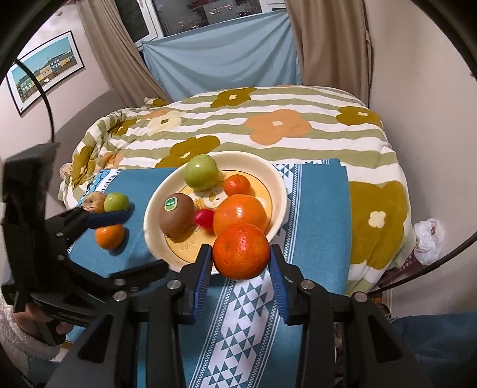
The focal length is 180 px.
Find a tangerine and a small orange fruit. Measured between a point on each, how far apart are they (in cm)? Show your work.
Tangerine: pixel (239, 208), depth: about 18.9 cm
Small orange fruit: pixel (241, 251), depth: about 10.5 cm
Difference across the image: about 2.4 cm
Depth difference = 18.9 - 10.5 = 8.4 cm
Total distance = sqrt(difference across the image^2 + depth difference^2) = sqrt(2.4^2 + 8.4^2) = 8.7 cm
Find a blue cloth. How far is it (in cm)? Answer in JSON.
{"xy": [250, 50], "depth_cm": 101.9}
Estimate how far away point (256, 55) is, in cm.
104.8
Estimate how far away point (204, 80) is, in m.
1.285
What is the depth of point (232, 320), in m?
0.169
